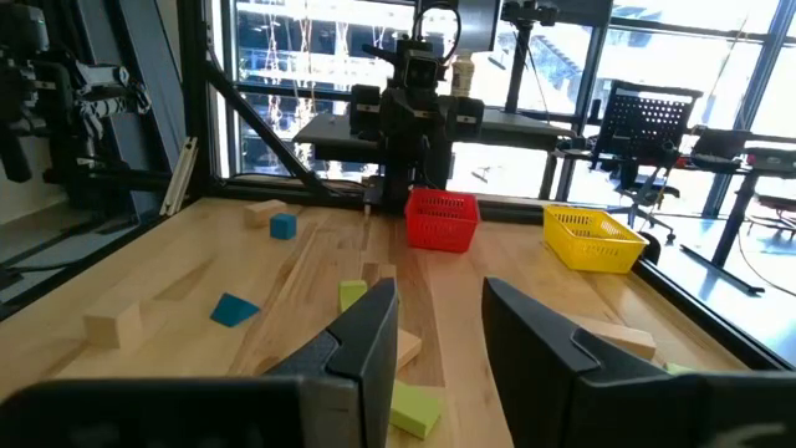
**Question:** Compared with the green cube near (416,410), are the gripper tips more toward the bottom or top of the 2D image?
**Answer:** Top.

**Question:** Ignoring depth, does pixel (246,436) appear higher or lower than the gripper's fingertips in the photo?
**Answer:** Lower.

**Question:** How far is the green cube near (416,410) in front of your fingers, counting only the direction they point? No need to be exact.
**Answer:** Approximately 14 cm.

